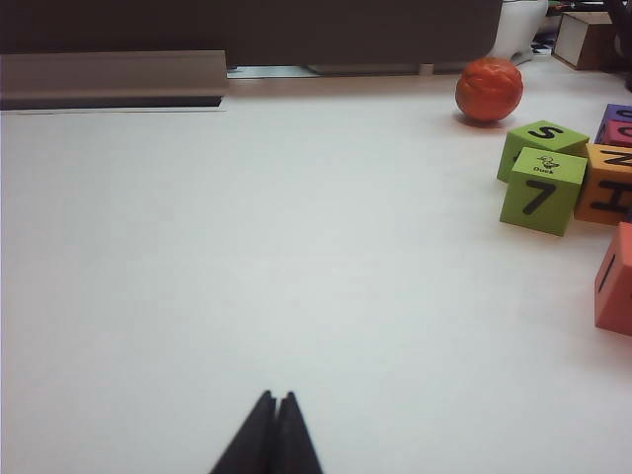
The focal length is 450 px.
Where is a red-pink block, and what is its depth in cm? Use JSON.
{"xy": [613, 281], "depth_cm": 27.2}
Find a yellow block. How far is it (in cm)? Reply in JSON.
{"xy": [604, 201], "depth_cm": 37.4}
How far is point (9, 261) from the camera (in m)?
0.35
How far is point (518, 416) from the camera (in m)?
0.24
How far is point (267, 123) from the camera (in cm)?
58.1
